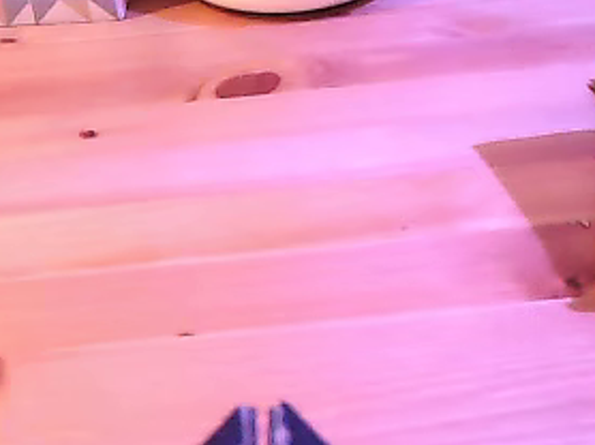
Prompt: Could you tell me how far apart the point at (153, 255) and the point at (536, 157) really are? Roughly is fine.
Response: Roughly 17cm.

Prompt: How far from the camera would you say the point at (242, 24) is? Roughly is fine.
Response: Roughly 56cm.

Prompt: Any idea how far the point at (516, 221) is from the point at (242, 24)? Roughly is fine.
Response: Roughly 24cm.

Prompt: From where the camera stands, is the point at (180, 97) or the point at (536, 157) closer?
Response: The point at (536, 157).

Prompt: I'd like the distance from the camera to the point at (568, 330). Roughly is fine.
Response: Roughly 33cm.

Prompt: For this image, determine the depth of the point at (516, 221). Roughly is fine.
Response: Roughly 39cm.

